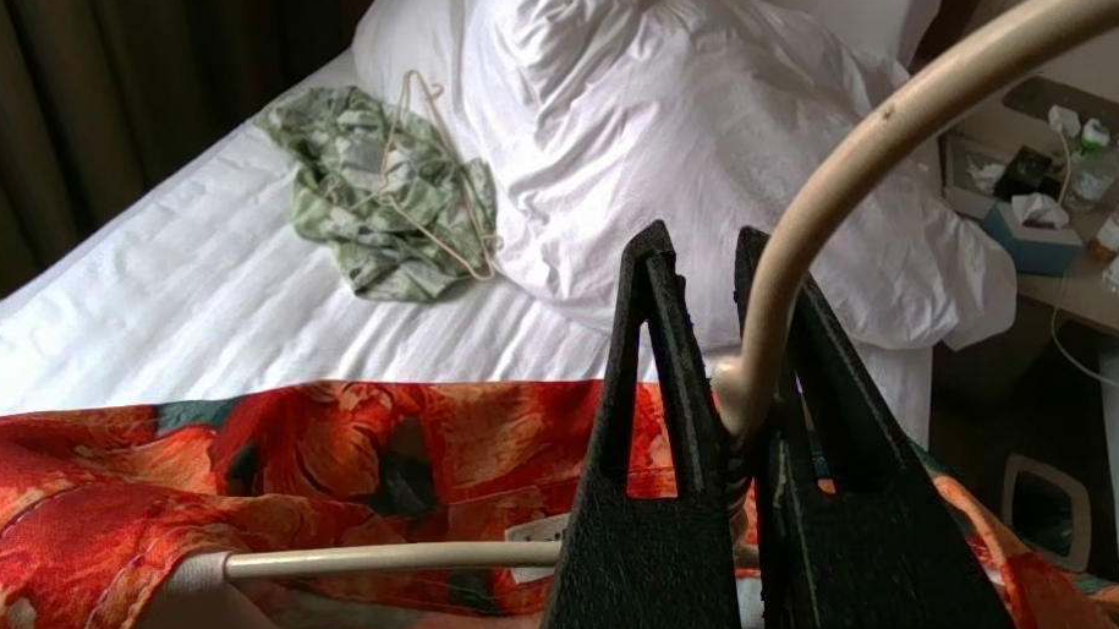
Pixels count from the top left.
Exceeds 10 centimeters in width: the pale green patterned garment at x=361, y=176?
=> Yes.
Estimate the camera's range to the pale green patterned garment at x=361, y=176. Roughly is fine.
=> About 118 centimeters.
